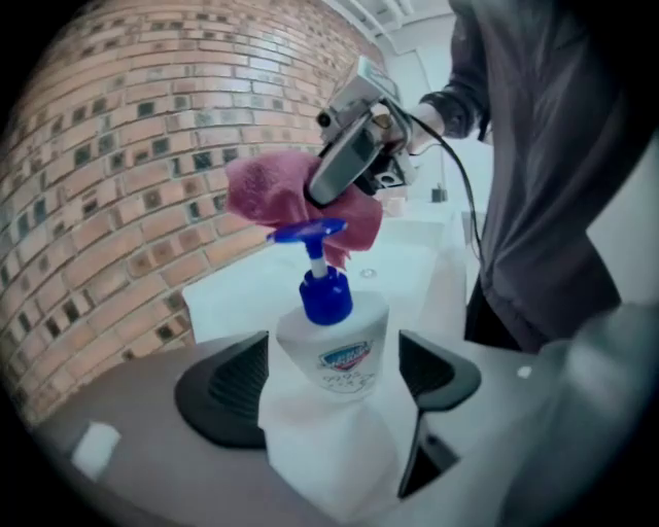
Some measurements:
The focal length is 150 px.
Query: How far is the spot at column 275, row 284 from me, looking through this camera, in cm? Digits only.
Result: 37.1
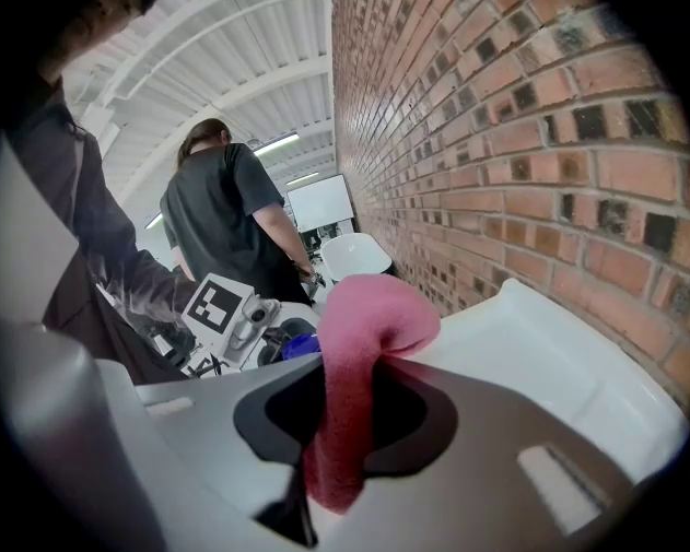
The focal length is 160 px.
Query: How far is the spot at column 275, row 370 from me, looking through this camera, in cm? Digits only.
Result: 7.0
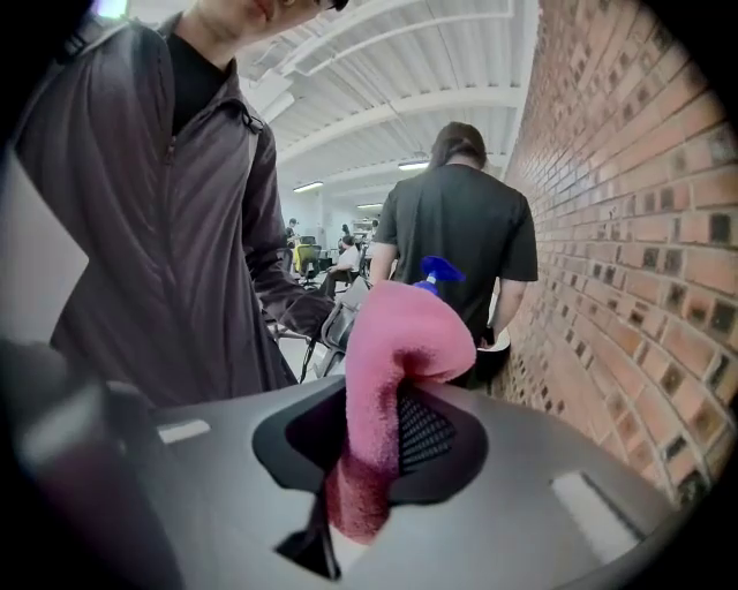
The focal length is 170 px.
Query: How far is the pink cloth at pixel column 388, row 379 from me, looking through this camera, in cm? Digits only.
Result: 8.0
